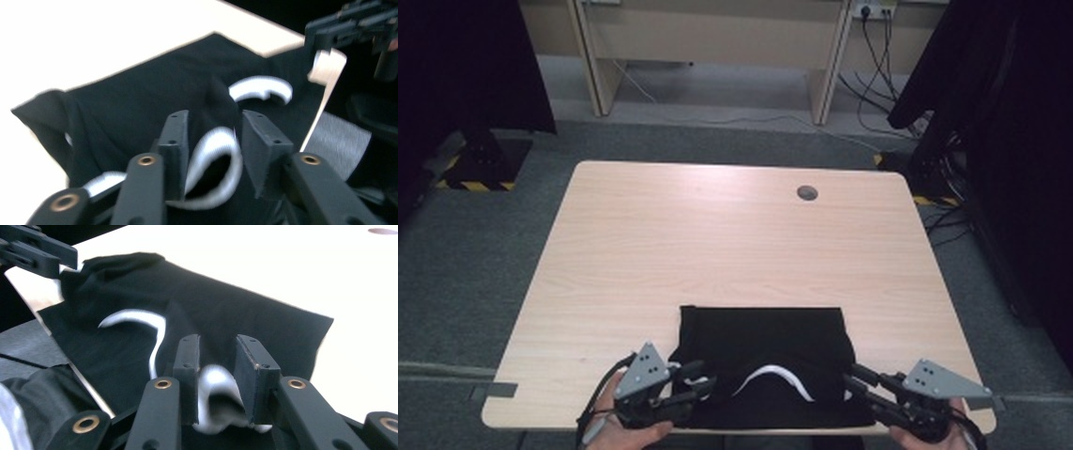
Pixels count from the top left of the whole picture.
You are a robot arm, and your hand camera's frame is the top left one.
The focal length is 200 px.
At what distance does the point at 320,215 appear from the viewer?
4.8cm

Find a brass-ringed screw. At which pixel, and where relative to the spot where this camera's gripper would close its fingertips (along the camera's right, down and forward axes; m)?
(146,161), offset (-0.028, 0.009, -0.042)

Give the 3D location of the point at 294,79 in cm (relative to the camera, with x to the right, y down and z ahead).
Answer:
(13.5, -4.8, 28.8)

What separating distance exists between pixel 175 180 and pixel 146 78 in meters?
0.206

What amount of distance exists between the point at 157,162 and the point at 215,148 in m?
0.129

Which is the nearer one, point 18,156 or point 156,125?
point 18,156

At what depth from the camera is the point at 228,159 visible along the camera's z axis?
0.642 feet

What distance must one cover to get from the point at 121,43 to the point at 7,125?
0.611 ft

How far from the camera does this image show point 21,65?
0.235m

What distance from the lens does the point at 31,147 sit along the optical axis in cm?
16.6

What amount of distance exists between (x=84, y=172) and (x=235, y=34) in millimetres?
372

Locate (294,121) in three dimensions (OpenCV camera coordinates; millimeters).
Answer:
(123, 11, 262)

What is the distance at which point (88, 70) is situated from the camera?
0.251 m

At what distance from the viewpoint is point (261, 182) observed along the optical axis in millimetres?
78

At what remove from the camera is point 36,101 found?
196 mm

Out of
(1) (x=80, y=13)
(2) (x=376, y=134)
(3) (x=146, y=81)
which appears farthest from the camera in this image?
(1) (x=80, y=13)

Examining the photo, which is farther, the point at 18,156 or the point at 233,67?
the point at 233,67

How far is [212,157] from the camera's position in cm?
18.9
